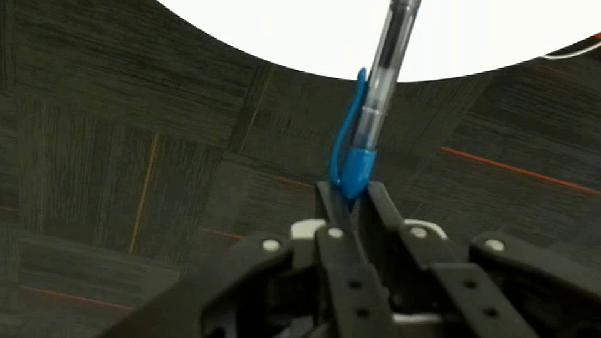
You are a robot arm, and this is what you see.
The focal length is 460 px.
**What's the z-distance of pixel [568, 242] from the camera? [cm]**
Around 190.1cm.

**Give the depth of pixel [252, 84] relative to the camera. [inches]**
Around 50.6in.

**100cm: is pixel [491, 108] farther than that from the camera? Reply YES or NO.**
YES.

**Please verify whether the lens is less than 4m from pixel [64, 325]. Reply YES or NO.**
YES.

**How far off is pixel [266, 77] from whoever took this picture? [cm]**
Around 127.1cm.

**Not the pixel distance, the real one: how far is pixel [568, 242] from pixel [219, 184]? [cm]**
Around 139.3cm.

